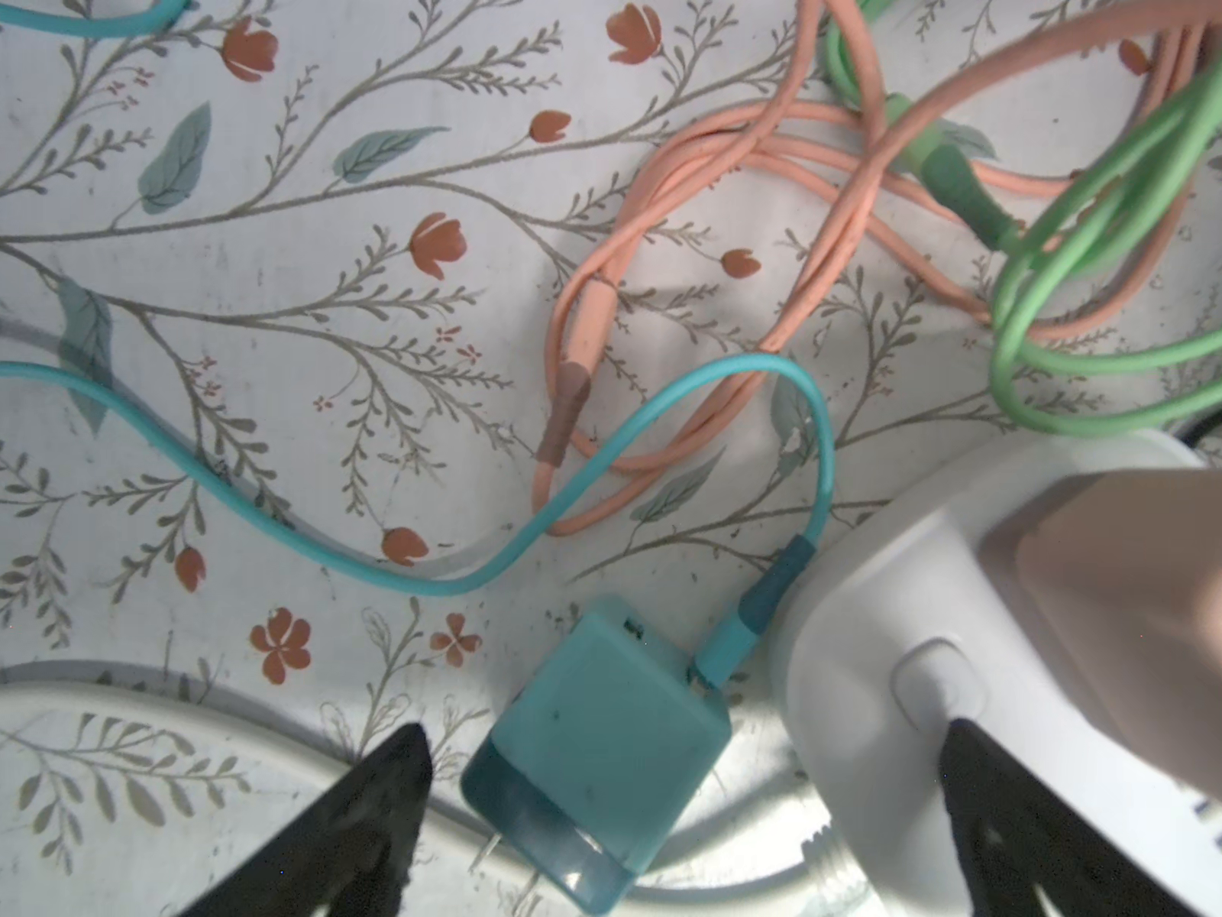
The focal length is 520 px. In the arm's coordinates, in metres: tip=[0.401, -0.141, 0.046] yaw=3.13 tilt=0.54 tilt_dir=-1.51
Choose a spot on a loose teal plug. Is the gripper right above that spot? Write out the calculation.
Loose teal plug: pixel (595, 763)
Where the gripper would land: (680, 729)
Error right in the image ≈ -0.017 m
Error up in the image ≈ -0.005 m
Image right, in the arm's axes = (cos(yaw), sin(yaw)) = (cos(3.13), sin(3.13)) = (-1.000, 0.012)
Image up, in the arm's axes = (-sin(yaw), cos(yaw)) = (-0.012, -1.000)
Move = error right · image right + error up · image up = -0.017 · (-1.000, 0.012) + (-0.005) · (-0.012, -1.000) = (0.017, 0.005) m
Target = tip + move = (0.401, -0.141) + (0.017, 0.005) = (0.418, -0.136) m
Distance to move = √(0.017² + 0.005²) = 0.018 m
Lined up (within 0.02 m)? 0.018 < 0.02, so yes
